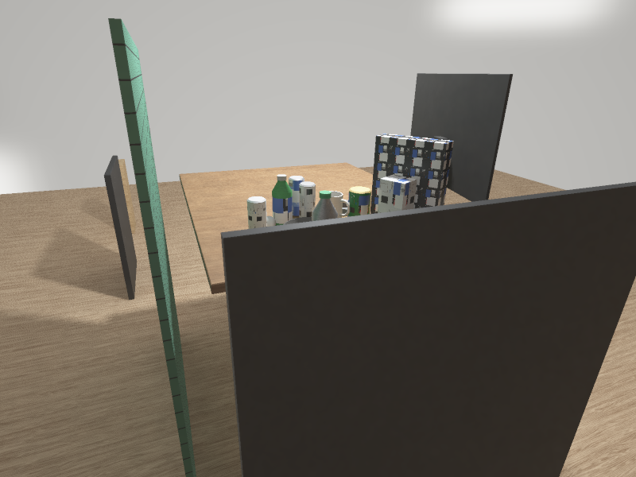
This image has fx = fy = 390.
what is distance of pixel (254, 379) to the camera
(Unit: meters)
approximately 0.59 metres

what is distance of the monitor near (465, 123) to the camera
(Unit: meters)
approximately 1.12 metres

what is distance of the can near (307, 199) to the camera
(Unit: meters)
approximately 1.24 metres

